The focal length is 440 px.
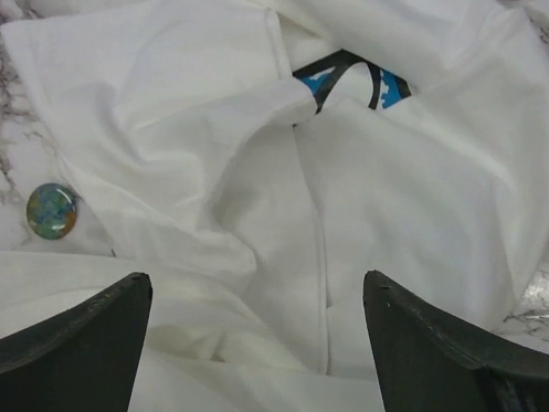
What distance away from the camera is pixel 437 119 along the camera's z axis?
24.0cm

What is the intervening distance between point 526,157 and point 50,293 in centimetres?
27.5

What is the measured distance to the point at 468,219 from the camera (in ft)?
0.736

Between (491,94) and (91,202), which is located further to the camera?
(91,202)

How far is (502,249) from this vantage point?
22.8 cm

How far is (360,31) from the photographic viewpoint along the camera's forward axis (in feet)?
0.813

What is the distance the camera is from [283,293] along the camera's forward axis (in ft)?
0.911

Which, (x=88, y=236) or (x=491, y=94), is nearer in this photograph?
(x=491, y=94)

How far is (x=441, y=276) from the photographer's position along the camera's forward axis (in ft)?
0.738

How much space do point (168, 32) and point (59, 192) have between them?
0.146 metres

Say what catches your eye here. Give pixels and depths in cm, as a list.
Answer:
- shirt [247, 179]: 24.8 cm

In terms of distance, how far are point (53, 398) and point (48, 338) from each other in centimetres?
1.2

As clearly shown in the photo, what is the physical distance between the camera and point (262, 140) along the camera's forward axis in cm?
24.8

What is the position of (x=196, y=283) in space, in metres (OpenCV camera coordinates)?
(-0.044, 0.043, 0.240)

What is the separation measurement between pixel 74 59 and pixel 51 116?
4.9cm

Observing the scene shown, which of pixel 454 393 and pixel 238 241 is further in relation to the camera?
pixel 238 241

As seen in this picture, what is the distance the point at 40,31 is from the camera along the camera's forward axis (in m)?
0.305

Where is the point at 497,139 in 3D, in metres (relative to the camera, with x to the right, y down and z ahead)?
(0.116, -0.034, 0.226)
